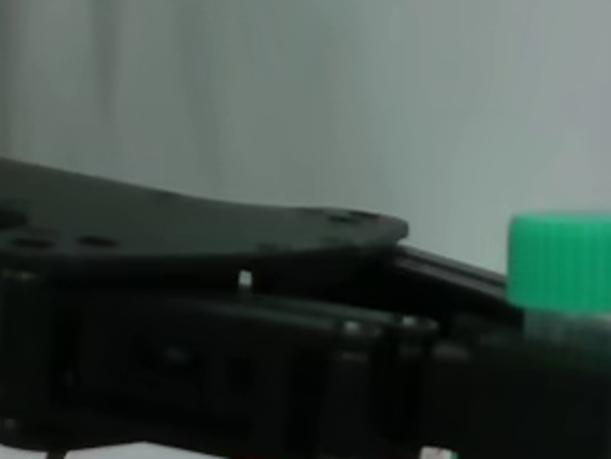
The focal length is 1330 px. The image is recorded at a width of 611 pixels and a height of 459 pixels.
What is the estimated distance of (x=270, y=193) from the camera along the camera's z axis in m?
0.916

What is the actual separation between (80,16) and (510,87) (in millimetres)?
632

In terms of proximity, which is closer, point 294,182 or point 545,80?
point 545,80

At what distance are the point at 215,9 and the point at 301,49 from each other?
0.131 metres

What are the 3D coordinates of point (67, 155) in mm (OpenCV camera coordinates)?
(-231, -72, 1285)

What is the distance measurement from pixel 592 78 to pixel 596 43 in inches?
0.65

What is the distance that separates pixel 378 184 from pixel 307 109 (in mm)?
93

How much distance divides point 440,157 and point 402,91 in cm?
5.1

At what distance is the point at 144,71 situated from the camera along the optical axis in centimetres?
108.9

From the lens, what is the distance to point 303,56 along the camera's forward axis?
85.6 cm

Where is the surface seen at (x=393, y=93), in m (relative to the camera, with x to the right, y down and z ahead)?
(0.051, -0.078, 0.766)

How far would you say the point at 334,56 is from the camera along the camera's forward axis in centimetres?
82.2

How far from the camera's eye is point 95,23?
3.857ft

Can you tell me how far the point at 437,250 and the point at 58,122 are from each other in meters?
0.646

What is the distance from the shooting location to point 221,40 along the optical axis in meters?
0.958

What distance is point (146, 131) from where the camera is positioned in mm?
1102

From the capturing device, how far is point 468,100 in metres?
0.705

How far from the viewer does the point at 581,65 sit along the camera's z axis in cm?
62.5

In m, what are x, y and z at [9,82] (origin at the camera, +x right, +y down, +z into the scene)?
(-0.319, -0.158, 1.426)
